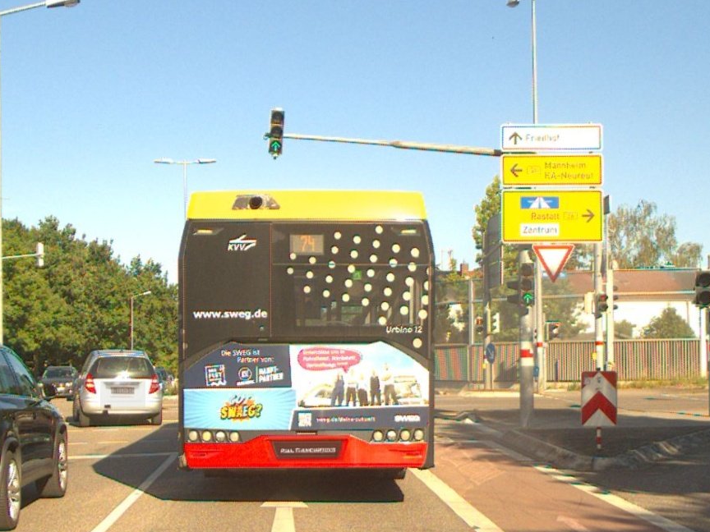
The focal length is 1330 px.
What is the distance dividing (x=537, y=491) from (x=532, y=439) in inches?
271

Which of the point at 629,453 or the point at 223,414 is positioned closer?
the point at 223,414

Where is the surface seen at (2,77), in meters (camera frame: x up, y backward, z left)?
(3.82, -28.40, 7.51)

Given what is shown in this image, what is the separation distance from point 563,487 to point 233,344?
4607mm

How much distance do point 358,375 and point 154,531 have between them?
2.59 m

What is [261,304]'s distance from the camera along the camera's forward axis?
12635 mm

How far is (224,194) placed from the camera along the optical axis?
12888mm

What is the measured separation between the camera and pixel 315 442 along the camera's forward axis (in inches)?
501

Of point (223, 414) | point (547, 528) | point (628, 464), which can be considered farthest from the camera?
point (628, 464)

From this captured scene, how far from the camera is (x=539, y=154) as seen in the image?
2639 cm

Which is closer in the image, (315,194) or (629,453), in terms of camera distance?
(315,194)

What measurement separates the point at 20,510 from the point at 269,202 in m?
3.64

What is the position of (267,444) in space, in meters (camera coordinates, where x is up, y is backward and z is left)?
(-1.63, -12.65, 0.84)

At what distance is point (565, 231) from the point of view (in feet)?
86.3

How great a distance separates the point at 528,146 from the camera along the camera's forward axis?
2641 centimetres

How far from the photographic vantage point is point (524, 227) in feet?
86.2

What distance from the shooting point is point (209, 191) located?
12.9 meters

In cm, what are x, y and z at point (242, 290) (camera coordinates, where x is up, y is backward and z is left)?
(-22, -1274, 109)

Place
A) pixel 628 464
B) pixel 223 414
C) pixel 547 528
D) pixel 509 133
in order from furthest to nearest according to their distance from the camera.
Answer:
pixel 509 133 > pixel 628 464 > pixel 223 414 > pixel 547 528

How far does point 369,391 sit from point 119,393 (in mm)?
16004

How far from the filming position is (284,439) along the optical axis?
41.6 feet

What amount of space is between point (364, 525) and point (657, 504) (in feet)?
11.6

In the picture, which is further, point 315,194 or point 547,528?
point 315,194
